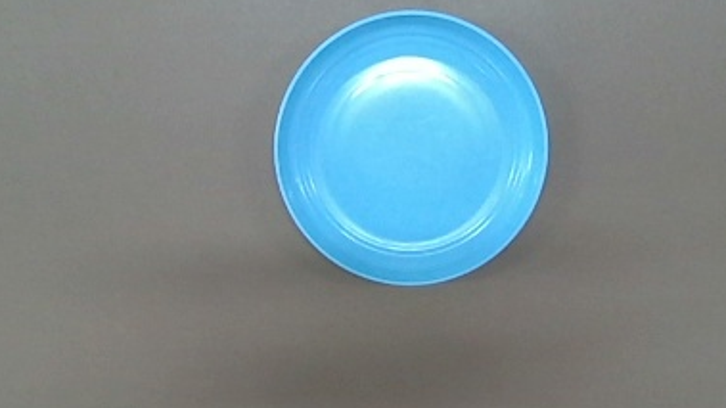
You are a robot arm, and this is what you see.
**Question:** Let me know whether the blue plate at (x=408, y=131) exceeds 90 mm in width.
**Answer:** yes

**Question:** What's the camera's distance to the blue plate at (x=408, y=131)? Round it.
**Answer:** 55 cm

